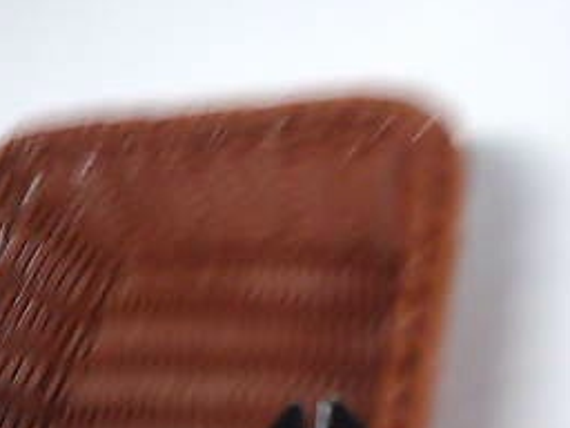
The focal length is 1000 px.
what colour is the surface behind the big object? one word White
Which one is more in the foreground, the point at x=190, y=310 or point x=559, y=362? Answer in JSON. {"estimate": "point x=559, y=362"}
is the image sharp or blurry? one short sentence It's blurry.
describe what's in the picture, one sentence A blurry close-up of a reddish-brown object with a rounded corner and horizontal ridges against a white background, with small dark tips at the bottom edge.
